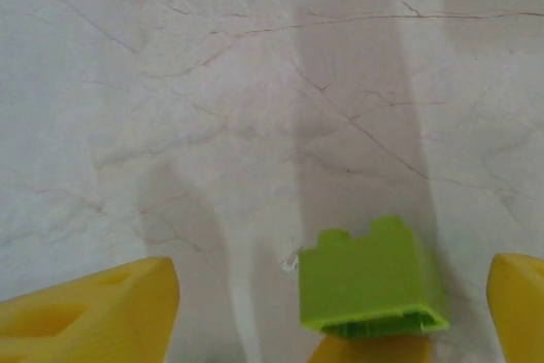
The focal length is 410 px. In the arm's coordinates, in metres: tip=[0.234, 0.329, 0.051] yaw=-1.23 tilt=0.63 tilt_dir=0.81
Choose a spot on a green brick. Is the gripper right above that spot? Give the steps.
Green brick: pixel (371, 277)
Going straight down, the gripper lands at: (341, 267)
Error right in the picture ~ 0.008 m
Error up in the picture ~ -0.002 m
Picture right, in the arm's axes = (cos(yaw), sin(yaw)) = (cos(-1.23), sin(-1.23)) = (0.334, -0.942)
Picture up, in the arm's axes = (-sin(yaw), cos(yaw)) = (0.942, 0.334)
Move = error right * picture right + error up * picture up = 0.008 * (0.334, -0.942) + (-0.002) * (0.942, 0.334) = (0.001, -0.008) m
Goal = tip + move = (0.234, 0.329) + (0.001, -0.008) = (0.235, 0.321) m
Length of the move = sqrt(0.001**2 + (-0.008)**2) = 0.008 m
Lined up (within 0.02 m)? 0.008 < 0.02, so yes
